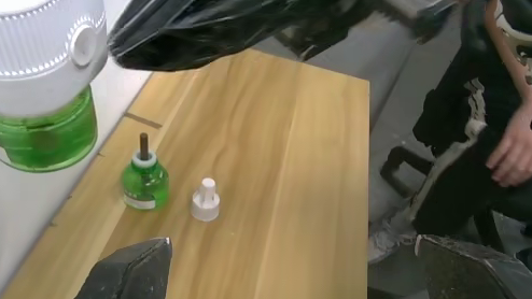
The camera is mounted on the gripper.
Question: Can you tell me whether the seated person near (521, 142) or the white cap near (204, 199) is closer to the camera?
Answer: The white cap.

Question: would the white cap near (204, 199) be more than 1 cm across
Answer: Yes.

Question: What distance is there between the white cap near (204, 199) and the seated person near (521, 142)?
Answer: 0.68 m.

